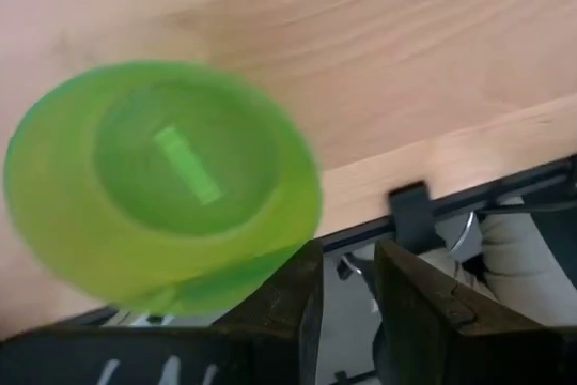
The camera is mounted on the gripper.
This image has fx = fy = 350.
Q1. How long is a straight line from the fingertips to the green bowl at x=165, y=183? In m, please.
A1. 0.114 m

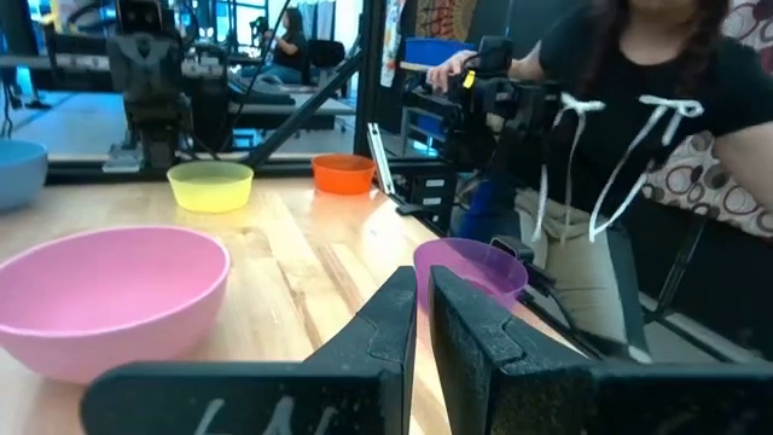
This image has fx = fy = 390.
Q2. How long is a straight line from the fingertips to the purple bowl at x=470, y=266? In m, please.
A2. 0.356 m

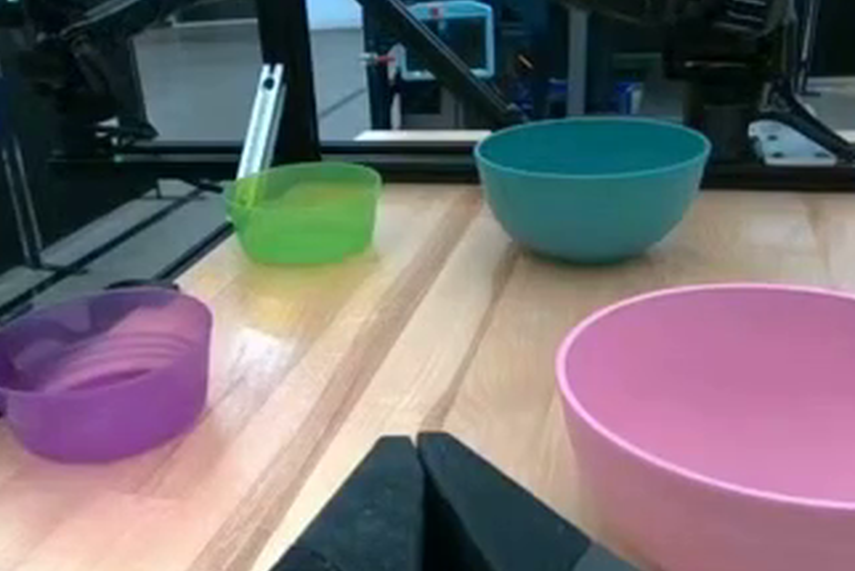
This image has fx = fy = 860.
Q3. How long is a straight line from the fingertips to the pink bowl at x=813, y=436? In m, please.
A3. 0.297 m

